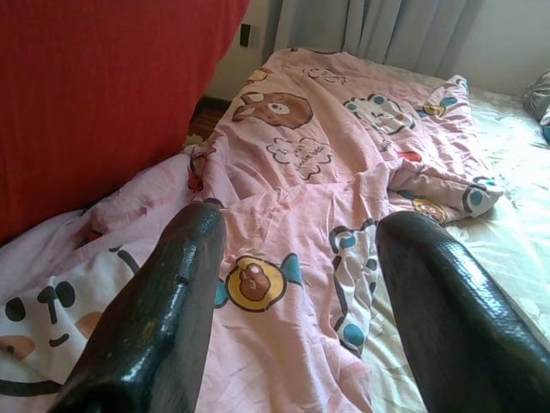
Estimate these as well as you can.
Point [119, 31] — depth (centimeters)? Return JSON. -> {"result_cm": 32.7}
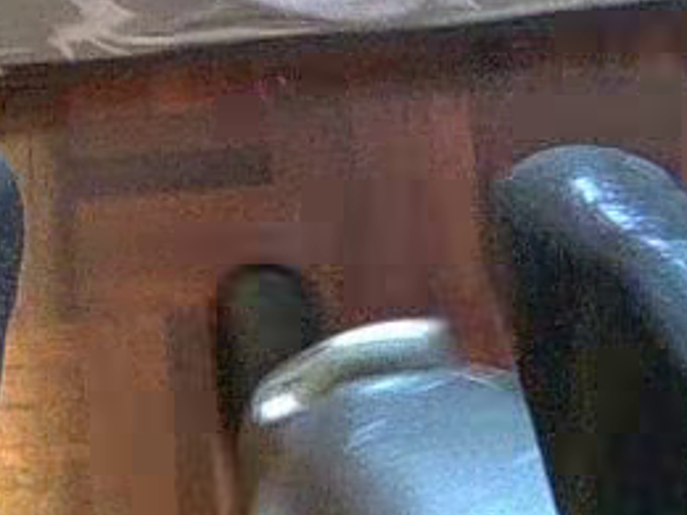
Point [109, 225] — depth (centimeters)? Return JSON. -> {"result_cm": 65.8}
